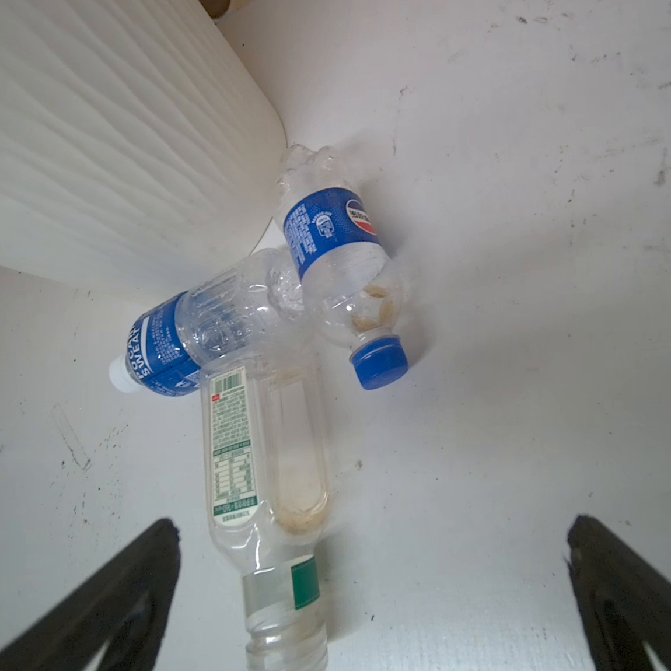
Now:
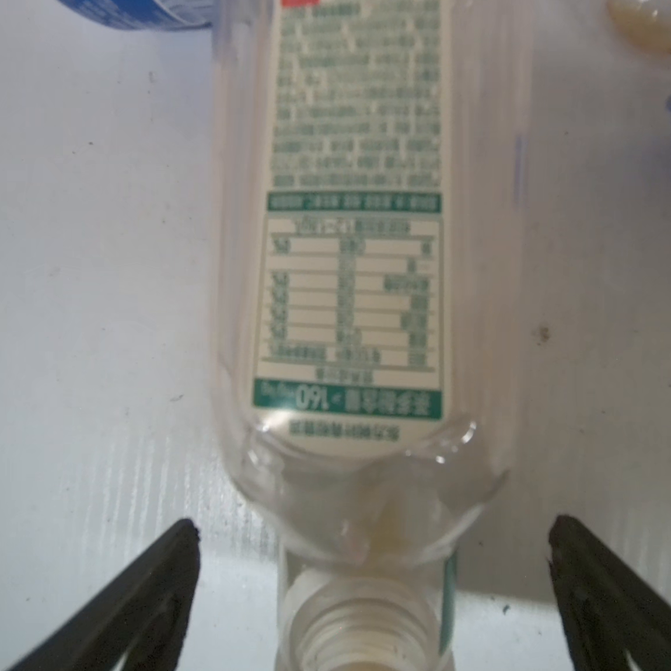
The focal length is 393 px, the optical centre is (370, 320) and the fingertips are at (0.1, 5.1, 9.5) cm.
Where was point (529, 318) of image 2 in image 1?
[350, 458]
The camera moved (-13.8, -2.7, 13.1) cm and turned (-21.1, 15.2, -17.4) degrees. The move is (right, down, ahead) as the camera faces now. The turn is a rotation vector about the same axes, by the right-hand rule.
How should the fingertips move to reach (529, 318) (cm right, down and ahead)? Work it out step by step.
In image 1: (350, 458)
Lens distortion: small
Corrected for the turn = (350, 458) rotated by (21.1, -15.2, 17.4) degrees = (226, 285)
Parallax in x = 226 − 529 = -303 px
Pixels from centre = 226 − 370 = -144 px
Depth = (focal length × move right − pixels from centre × move ahead) / parallax = (393 × (-13.8) − (-144) × 13.1) / (-303) = (-5423.4 − (-1886.4)) / (-303) = -3537 / (-303) = 11.7 cm
Right of the camera = (x − centre x) × depth / focal length = (529 − 370) × 11.7 / 393 = 4.7 cm
Down from the camera = (y − centre y) × depth / focal length = (318 − 320) × 11.7 / 393 = -0.1 cm
From the fingertips = (right, down, depth) − fingertips = (4.7, -0.1, 11.7) − (0.1, 5.1, 9.5) = (4.6, -5.2, 2.2) cm
Between the fingers? no
